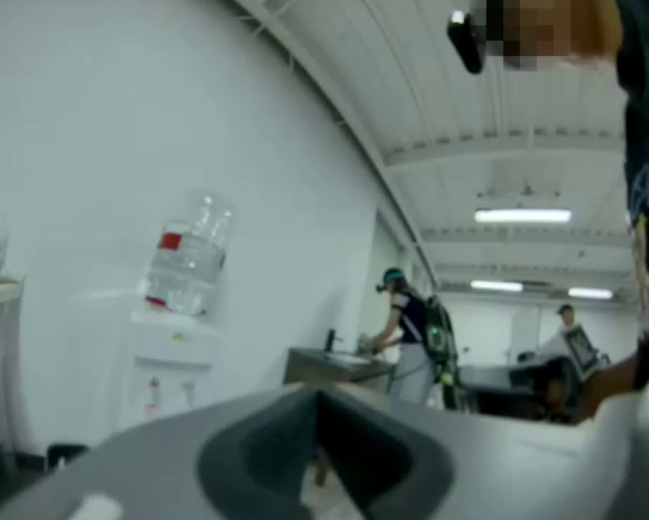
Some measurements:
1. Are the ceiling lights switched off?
No, they are lit.
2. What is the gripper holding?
The gripper doesn't appear to be holding anything.
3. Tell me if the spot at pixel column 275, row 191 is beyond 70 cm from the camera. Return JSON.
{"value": true}
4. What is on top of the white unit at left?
A large clear water bottle.
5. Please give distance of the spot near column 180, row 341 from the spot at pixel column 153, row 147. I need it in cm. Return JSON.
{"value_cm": 87}
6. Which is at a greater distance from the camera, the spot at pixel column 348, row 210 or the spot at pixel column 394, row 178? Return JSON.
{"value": "spot at pixel column 394, row 178"}
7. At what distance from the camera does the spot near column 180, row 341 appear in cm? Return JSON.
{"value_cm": 52}
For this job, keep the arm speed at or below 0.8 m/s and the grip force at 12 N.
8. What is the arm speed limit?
The arm speed limit is 0.8 m/s.
